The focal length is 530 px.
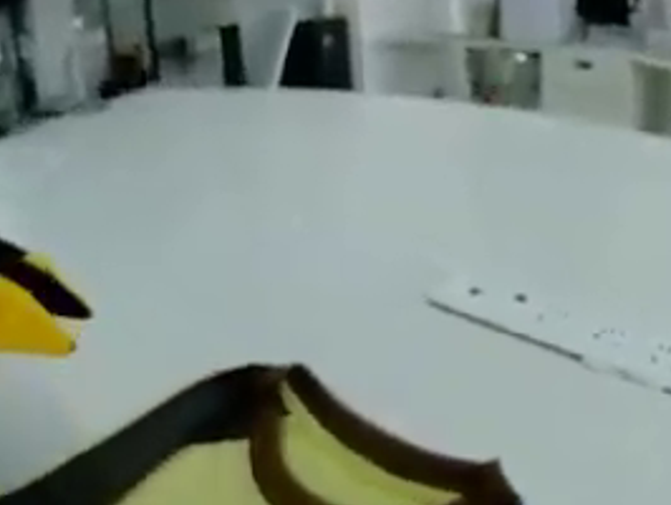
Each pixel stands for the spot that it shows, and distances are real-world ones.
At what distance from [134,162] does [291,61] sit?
208.1cm

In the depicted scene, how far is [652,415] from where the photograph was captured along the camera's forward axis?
0.250m

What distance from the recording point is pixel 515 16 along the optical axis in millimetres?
2140

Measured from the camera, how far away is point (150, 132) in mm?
1080

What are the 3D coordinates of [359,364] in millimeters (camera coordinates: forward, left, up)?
(329, -14, -70)

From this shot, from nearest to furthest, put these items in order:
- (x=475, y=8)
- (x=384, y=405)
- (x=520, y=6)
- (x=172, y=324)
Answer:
(x=384, y=405) → (x=172, y=324) → (x=520, y=6) → (x=475, y=8)

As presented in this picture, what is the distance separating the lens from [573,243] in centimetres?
43.8

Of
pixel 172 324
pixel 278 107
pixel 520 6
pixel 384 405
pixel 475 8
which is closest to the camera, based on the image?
pixel 384 405

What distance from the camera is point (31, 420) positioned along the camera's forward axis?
310 millimetres

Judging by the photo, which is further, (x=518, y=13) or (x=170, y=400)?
(x=518, y=13)

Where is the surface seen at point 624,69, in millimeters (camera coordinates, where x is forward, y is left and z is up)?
(1863, -1146, 772)

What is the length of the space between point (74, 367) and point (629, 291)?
1.379ft

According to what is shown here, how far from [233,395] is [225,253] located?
0.222m

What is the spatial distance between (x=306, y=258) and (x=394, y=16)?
8.878 ft

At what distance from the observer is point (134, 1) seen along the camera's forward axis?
22.544ft

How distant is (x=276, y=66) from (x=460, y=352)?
1.276 meters

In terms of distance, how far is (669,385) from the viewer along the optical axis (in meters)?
0.267

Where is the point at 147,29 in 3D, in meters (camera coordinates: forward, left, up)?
(7.160, 2.846, 3.325)

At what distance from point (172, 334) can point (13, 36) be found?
7.410 meters

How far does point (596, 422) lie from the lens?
255 millimetres

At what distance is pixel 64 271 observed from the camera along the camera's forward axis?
513 millimetres

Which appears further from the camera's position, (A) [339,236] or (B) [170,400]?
(A) [339,236]

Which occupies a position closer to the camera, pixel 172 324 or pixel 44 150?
pixel 172 324
